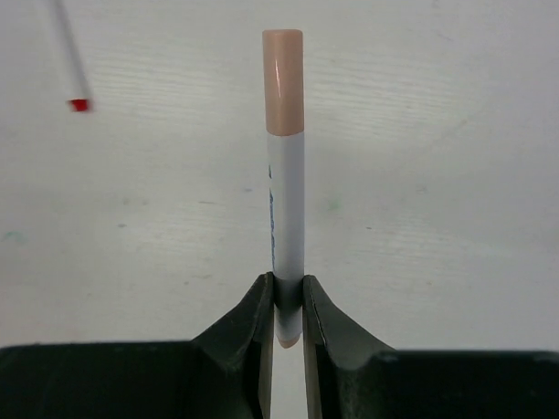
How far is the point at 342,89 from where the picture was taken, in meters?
0.227
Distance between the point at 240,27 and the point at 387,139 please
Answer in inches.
4.6
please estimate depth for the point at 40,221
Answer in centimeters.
28.1
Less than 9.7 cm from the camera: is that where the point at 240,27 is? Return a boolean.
False
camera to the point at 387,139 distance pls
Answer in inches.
9.0
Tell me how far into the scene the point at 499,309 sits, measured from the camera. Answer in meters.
0.241
